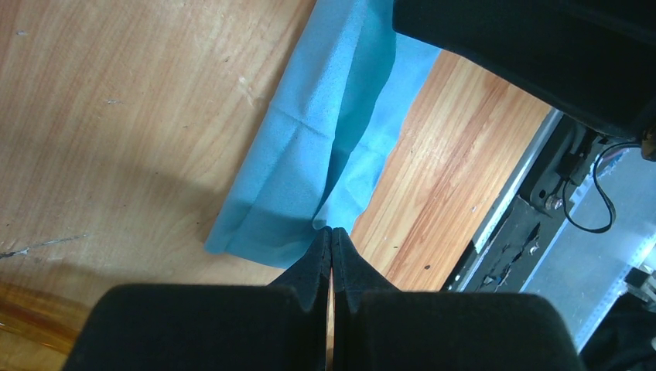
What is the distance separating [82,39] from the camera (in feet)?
0.291

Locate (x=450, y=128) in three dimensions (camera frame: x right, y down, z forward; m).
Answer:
(0.064, -0.033, 0.181)

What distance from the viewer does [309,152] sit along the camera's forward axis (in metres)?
0.125

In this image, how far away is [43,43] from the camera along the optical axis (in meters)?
0.085

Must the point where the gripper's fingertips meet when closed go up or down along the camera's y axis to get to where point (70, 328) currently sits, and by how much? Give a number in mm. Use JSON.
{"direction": "down", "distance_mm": 30}

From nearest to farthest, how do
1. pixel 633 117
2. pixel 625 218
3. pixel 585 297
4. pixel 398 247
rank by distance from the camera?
1. pixel 633 117
2. pixel 398 247
3. pixel 625 218
4. pixel 585 297

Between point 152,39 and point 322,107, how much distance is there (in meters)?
0.056

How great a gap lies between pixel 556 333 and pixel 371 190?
0.135 m

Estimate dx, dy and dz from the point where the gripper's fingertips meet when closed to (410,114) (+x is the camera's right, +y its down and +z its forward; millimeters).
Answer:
(38, -55, 12)

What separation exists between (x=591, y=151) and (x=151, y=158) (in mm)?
309

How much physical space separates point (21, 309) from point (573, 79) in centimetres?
17.7

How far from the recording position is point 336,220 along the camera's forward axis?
0.154 meters

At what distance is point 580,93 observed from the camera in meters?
0.090

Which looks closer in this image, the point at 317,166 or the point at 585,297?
the point at 317,166

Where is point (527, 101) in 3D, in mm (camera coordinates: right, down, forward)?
(123, -55, 210)

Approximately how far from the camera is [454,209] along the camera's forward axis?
0.214 metres

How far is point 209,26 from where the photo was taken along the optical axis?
0.103 m

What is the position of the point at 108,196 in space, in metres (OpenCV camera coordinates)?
(-0.073, 0.003, 0.107)

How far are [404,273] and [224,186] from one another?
13.4 centimetres

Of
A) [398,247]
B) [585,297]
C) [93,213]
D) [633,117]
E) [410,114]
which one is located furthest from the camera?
[585,297]

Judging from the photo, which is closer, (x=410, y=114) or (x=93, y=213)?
(x=93, y=213)

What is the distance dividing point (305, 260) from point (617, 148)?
1.164ft

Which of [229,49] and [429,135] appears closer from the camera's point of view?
[229,49]

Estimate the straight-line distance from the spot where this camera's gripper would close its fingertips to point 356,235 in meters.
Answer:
0.030

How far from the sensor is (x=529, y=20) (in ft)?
0.299

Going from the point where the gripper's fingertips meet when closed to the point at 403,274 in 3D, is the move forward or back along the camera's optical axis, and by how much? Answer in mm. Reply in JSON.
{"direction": "forward", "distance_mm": 64}

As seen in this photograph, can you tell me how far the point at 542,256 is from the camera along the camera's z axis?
1.050 ft
